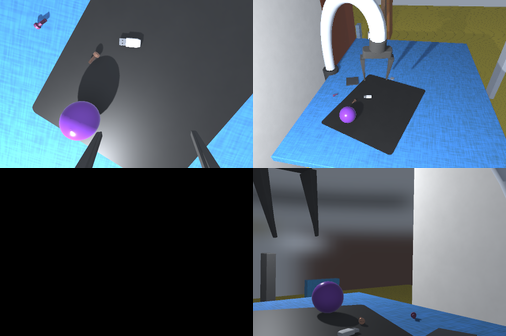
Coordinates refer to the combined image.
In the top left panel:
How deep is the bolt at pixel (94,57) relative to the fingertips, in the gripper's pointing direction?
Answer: Approximately 0.163 m.
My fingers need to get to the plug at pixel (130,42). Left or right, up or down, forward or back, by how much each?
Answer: 0.026 m to the left, 0.047 m up and 0.164 m forward, gripper frame.
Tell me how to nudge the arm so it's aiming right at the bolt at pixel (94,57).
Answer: Shift 0.091 m to the left and 0.021 m up.
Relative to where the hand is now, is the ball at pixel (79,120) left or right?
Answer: I'm going with left.
